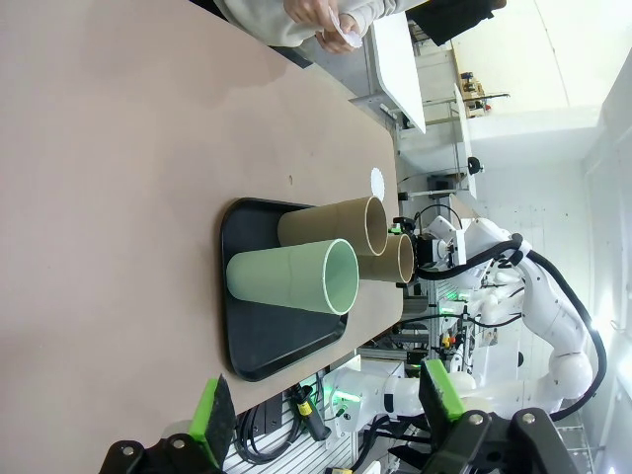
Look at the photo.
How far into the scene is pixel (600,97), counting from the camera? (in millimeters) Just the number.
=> 3185
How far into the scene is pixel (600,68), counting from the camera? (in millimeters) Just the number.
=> 3118
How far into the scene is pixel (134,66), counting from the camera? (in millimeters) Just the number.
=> 347
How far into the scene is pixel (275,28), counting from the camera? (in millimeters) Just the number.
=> 641
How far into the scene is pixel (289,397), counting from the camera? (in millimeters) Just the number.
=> 793
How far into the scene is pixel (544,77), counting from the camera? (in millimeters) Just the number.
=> 3562
